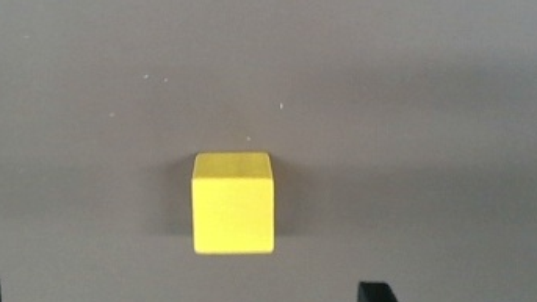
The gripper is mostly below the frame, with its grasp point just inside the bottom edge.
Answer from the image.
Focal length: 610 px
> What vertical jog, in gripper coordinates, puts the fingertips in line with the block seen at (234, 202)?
3.9 centimeters down
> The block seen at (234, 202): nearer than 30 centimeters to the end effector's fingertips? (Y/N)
Y
